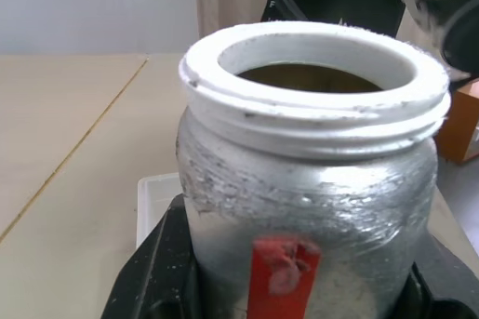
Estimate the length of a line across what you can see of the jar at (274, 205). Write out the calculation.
Actual size ≈ 4.0 cm
Edge pixels: (185, 203), (427, 211)
Size in the image = √((427 − 185)² + (211 − 203)²) = 242 px
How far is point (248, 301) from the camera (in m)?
0.060
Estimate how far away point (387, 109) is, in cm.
5.0
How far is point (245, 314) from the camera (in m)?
0.063
